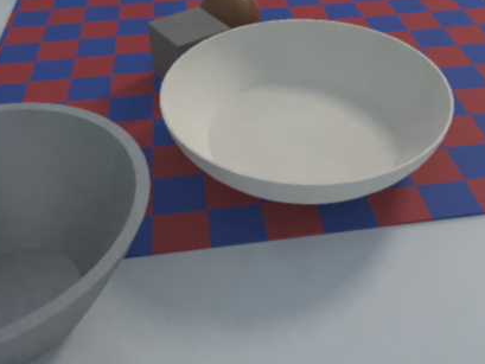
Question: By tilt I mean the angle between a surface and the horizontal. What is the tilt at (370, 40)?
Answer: 74°

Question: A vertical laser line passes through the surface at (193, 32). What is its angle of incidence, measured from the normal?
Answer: 1°

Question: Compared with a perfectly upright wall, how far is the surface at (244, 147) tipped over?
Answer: 90°

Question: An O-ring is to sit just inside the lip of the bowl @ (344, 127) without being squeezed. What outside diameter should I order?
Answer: 5.8 inches

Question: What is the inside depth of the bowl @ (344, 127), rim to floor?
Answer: 1.2 inches

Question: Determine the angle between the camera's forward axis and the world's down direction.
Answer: 47°

